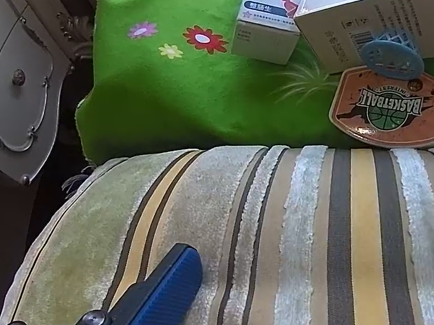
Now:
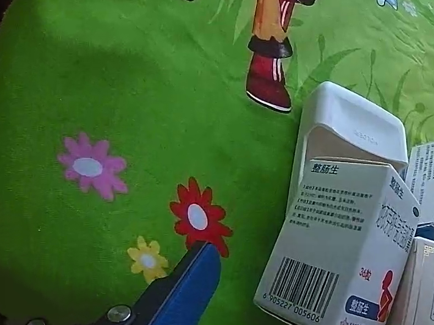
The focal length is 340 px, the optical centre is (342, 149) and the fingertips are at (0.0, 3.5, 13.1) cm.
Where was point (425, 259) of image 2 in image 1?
out of view
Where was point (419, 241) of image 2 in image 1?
out of view
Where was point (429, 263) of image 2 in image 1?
out of view
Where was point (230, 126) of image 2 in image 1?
[218, 7]
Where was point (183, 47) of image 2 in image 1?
out of view
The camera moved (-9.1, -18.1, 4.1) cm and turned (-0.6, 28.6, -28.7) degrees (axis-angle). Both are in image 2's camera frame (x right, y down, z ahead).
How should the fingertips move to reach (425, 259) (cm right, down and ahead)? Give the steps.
Match in image 1: out of view, so can't triangulate
Depth ≈ 14.1 cm
Right of the camera ≈ 3.6 cm
Down from the camera ≈ 4.8 cm
Offset = (right, down, depth) - fingertips = (3.6, 4.8, 14.1) - (0.0, 3.5, 13.1) = (3.6, 1.3, 1.0) cm
If I closed now, would that point be between the fingertips? maybe
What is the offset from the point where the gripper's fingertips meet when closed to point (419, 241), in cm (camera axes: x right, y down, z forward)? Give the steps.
Match in image 1: out of view, so can't triangulate
Depth ≈ 14.5 cm
Right of the camera ≈ 3.4 cm
Down from the camera ≈ 4.1 cm
Offset = (right, down, depth) - fingertips = (3.4, 4.1, 14.5) - (0.0, 3.5, 13.1) = (3.4, 0.6, 1.4) cm
If I closed now, would that point be between the fingertips? maybe
